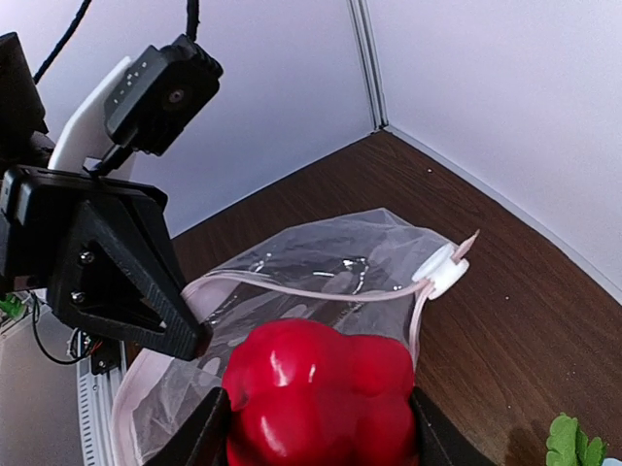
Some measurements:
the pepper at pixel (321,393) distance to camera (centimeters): 6.9
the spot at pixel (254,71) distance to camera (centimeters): 61.3
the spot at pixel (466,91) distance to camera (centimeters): 50.1
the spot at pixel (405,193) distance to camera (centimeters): 59.5
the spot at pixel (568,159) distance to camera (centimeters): 37.5
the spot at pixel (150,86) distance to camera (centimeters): 11.1
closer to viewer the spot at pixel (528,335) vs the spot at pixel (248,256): spot at pixel (528,335)
